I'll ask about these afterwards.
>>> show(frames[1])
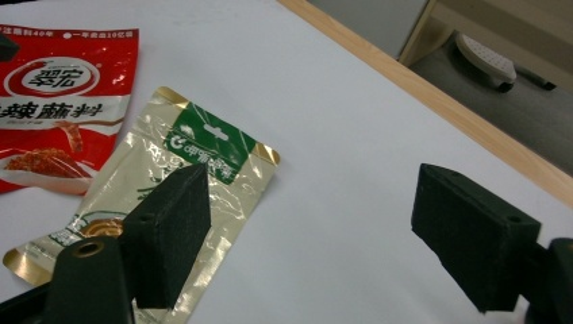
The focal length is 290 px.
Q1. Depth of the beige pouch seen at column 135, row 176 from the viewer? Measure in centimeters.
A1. 23.8

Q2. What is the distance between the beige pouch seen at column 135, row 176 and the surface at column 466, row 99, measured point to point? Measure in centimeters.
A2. 166.1

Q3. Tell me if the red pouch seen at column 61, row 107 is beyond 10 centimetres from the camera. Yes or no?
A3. yes

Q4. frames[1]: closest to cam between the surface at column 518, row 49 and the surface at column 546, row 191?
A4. surface at column 546, row 191

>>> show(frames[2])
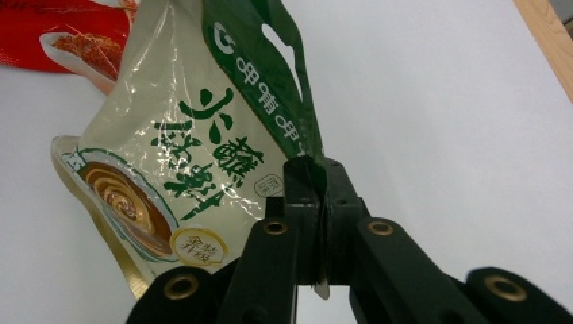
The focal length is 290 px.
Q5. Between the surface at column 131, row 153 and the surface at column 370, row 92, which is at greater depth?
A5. surface at column 370, row 92

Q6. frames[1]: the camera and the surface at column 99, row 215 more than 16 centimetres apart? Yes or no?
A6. yes

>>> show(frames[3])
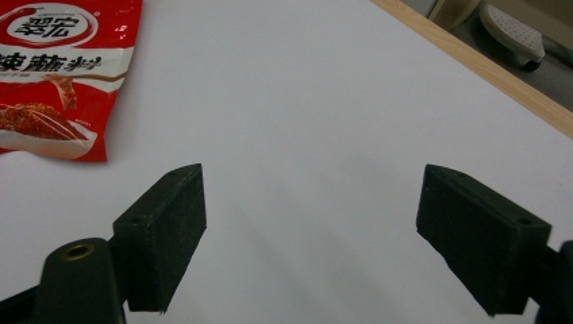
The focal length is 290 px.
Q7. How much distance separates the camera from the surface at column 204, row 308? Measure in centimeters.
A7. 16.6

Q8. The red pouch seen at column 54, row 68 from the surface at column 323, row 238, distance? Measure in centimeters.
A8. 24.5

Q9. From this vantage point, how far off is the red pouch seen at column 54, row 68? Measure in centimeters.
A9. 23.0

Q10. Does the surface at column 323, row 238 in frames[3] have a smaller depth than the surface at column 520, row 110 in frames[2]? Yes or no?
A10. yes

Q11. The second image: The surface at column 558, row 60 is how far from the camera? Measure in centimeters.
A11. 32.1

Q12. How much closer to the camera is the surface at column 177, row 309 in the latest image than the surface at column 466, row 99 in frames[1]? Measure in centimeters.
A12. 132.3

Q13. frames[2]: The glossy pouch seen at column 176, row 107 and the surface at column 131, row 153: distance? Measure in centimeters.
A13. 3.1

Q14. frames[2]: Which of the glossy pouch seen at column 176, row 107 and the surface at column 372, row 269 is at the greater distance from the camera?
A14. glossy pouch seen at column 176, row 107

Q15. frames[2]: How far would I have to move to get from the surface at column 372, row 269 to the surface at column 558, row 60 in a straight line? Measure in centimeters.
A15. 40.7

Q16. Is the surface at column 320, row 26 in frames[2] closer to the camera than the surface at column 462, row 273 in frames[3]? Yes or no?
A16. no

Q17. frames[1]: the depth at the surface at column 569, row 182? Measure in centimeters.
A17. 37.6

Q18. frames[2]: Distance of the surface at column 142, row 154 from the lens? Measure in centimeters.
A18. 12.3

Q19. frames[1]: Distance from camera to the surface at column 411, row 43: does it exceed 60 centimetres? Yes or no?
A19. yes

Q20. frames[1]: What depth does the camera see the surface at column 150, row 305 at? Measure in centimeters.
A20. 6.8

